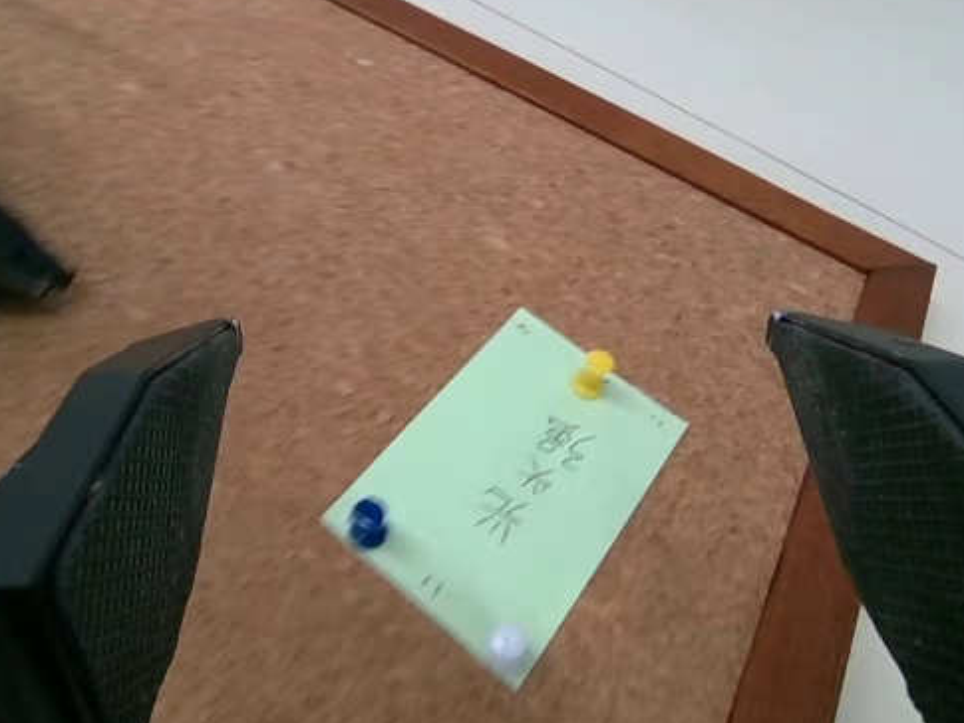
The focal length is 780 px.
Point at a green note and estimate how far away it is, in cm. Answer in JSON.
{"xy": [507, 487], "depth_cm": 17.2}
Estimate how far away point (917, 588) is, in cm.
7.3
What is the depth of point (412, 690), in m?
0.14
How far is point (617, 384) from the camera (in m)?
0.19
